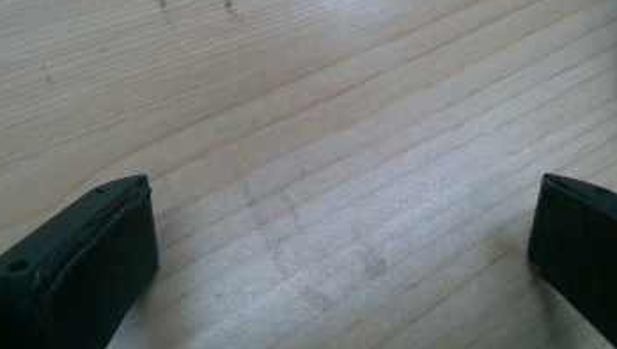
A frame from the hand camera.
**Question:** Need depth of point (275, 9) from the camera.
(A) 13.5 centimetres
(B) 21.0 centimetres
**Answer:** A

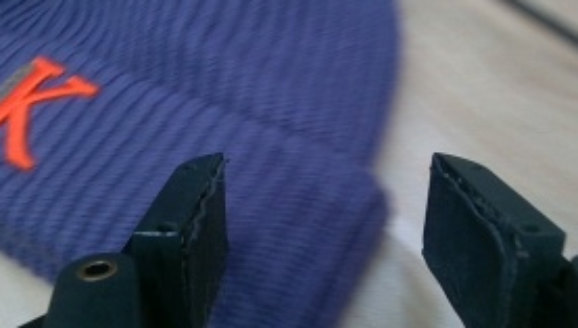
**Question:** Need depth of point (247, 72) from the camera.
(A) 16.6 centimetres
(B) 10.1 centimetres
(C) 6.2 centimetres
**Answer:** A

